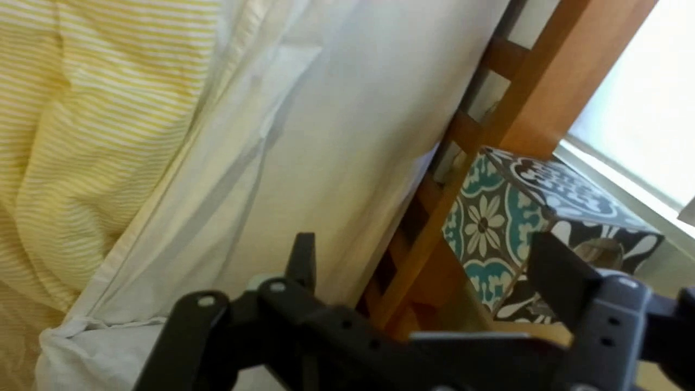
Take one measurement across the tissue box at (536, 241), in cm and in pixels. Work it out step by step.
True size: about 15.5 cm
Opposite edges: (486, 308), (584, 178)
Apparent size = sqrt((584 - 486)^2 + (308 - 178)^2) = 163 px
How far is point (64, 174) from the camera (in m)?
0.40
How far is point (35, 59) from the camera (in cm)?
37.8
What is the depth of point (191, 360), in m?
0.09
